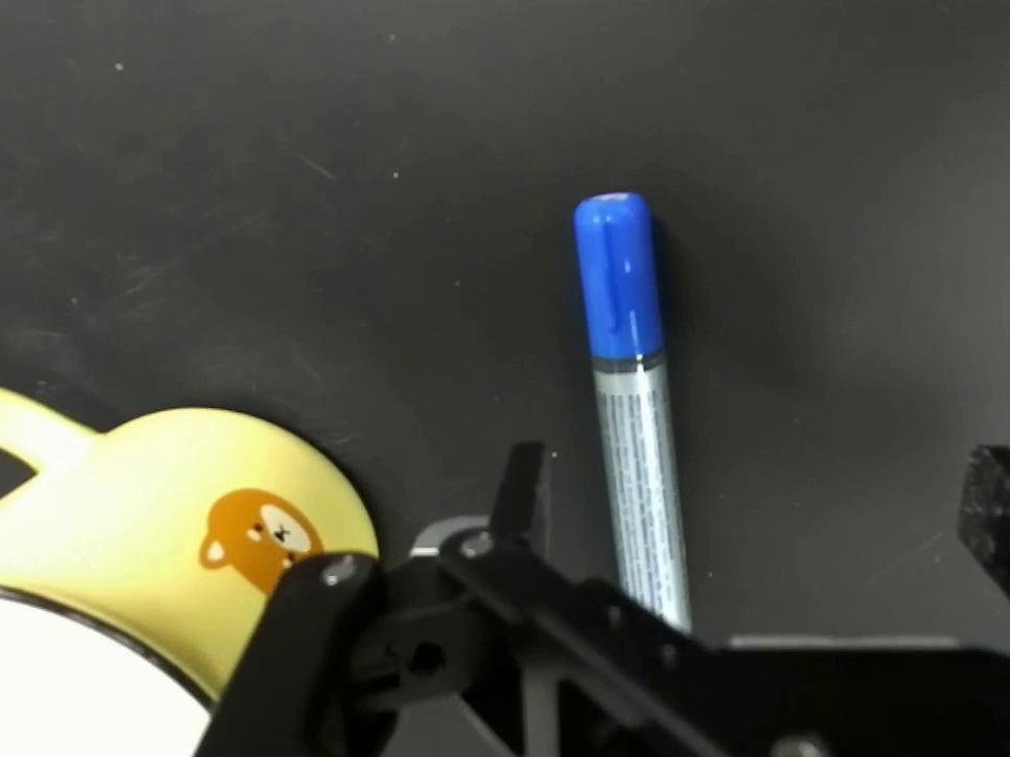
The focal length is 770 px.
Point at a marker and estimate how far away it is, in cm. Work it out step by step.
Pixel: (614, 243)
Edges: (600, 417), (668, 410)
Size in the image = sqrt((668 - 600)^2 + (417 - 410)^2) = 68 px
True size ≈ 1.6 cm
Distance = focal length * true size / size in the image = 770 * 1.6 / 68 = 18.1 cm
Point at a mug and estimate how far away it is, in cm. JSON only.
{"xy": [170, 508], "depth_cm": 16.3}
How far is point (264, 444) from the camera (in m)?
0.197
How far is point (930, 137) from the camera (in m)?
0.174
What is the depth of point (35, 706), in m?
0.132
